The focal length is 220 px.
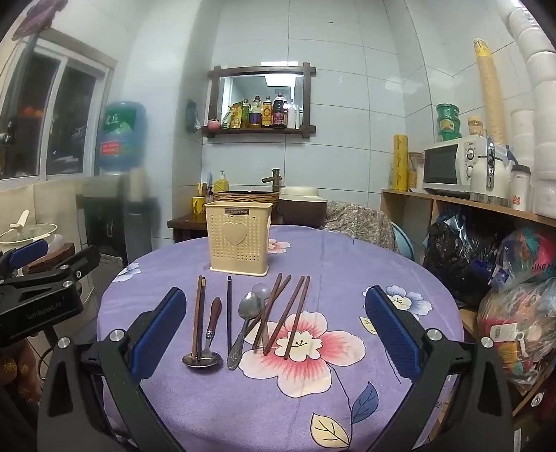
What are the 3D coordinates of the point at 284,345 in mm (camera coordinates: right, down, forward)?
(9, 158, 262)

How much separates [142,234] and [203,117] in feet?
2.96

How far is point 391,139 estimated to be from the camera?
1342mm

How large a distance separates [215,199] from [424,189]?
1144 millimetres

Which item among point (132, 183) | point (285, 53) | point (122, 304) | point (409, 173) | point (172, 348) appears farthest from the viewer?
point (285, 53)

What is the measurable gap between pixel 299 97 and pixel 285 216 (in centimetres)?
89.9

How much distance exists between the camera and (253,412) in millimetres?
154

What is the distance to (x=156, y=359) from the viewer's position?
69 millimetres

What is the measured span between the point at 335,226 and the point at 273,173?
0.56 m

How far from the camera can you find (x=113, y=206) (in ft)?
2.79

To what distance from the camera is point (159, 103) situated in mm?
1007

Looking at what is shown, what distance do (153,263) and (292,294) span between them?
355 mm

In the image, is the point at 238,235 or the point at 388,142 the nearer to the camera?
the point at 238,235

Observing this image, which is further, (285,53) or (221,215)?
(285,53)

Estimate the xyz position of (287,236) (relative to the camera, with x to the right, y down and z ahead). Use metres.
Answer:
(0.034, 0.035, 0.781)

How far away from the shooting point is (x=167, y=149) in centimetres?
106.1

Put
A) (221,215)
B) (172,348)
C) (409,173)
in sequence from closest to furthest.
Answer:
1. (172,348)
2. (221,215)
3. (409,173)

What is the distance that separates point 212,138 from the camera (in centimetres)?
142.8

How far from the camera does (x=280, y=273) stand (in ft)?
1.57

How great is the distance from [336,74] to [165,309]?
170.8 centimetres

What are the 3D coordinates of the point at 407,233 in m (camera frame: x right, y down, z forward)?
(0.894, 0.050, 1.337)

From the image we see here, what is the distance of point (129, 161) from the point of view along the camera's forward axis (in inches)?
37.07

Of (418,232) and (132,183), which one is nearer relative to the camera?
(132,183)
